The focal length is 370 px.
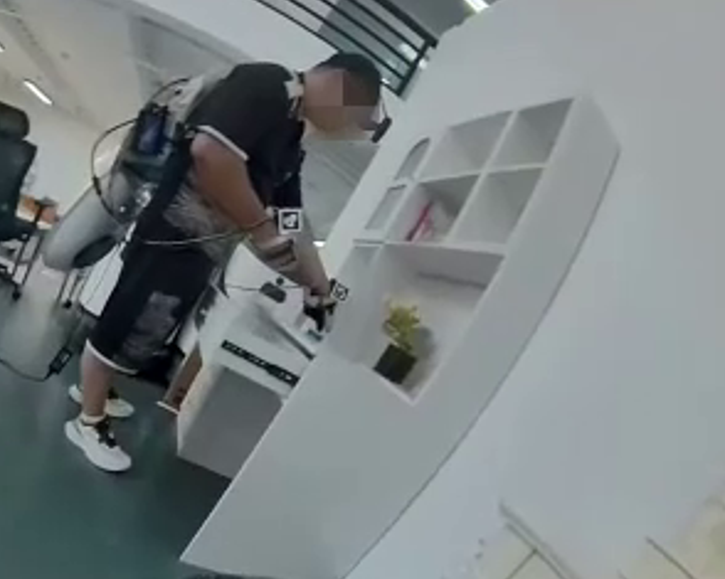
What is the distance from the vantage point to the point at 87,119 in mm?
4980

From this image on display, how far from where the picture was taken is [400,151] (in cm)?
287.4

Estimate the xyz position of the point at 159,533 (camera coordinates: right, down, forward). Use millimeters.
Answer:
(-582, 751, 858)

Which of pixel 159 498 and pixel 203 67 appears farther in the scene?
pixel 203 67

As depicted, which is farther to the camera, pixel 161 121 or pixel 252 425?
pixel 252 425

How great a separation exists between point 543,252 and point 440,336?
500mm

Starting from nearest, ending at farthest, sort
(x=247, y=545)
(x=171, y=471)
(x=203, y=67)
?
(x=247, y=545) < (x=171, y=471) < (x=203, y=67)

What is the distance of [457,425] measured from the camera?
1.165 metres

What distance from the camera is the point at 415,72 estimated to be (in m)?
3.541

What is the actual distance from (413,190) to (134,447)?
165.0 cm

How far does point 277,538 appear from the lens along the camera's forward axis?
37.42 inches

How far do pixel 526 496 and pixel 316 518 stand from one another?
1.960 feet

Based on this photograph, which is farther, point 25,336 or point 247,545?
point 25,336

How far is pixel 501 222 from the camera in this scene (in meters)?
1.471

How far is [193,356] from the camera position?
1.800m

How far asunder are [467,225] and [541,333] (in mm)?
440

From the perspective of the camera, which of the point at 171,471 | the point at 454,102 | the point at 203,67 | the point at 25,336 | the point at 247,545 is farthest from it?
the point at 203,67

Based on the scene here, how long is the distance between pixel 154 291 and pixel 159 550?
79.3 cm

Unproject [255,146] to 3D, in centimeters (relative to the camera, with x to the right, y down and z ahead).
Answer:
(-27.4, -41.2, 103.5)

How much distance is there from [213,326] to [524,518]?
0.786m

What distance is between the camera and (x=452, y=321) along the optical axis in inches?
60.34

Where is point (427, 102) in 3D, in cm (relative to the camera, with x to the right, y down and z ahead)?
(54.4, -139.6, 294.4)

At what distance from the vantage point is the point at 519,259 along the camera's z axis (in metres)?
1.166
